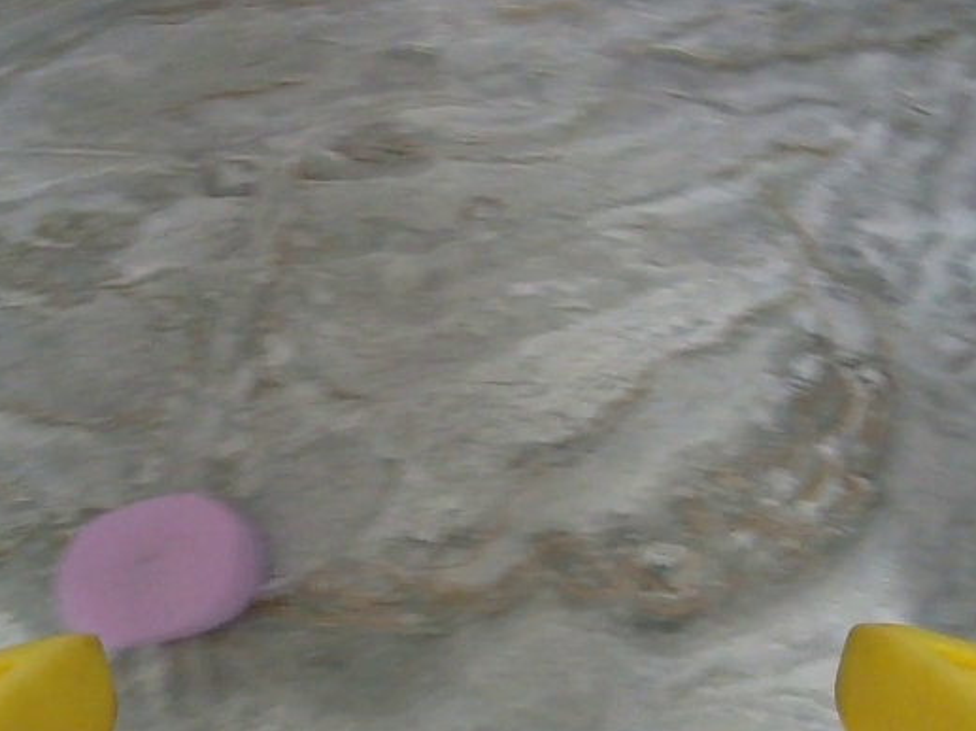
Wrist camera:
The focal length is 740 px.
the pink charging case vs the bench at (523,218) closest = pink charging case
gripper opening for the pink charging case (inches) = 1.6
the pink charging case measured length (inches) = 2.4
